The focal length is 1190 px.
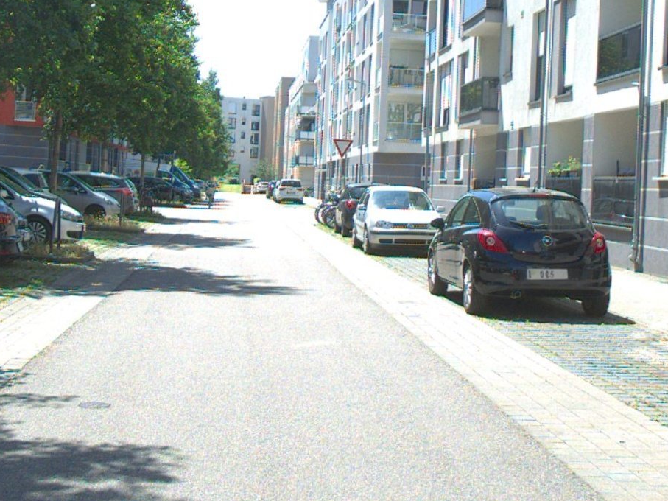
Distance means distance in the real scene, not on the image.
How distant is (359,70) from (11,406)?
226 feet

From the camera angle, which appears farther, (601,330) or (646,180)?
(646,180)

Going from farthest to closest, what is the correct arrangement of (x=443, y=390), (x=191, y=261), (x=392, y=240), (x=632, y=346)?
(x=392, y=240), (x=191, y=261), (x=632, y=346), (x=443, y=390)

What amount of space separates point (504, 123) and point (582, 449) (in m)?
27.8

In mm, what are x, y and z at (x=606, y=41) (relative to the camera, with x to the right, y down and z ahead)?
(5838, -4279, 25613)

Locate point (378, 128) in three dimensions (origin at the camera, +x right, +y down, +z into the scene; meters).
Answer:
(2.42, -6.30, 64.19)

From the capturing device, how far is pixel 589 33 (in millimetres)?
26351

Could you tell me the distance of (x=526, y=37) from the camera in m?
32.2

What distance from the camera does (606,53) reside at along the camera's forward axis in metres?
25.7

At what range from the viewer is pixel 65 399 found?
26.2ft

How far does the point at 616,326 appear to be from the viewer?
43.5 ft

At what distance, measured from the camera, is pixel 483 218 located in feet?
46.5

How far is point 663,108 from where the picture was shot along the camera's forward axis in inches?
856

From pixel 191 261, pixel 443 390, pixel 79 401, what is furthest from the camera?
pixel 191 261

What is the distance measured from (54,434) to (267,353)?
12.2 ft

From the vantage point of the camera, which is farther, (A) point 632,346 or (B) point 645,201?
(B) point 645,201

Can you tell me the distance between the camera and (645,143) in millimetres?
22572

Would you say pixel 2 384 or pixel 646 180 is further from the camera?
pixel 646 180

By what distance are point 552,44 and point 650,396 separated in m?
21.7

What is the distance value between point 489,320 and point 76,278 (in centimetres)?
725

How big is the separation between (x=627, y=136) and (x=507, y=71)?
9031 millimetres

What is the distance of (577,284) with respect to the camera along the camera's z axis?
14.1 metres

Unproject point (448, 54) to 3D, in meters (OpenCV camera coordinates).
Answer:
(4.21, -6.86, 43.52)
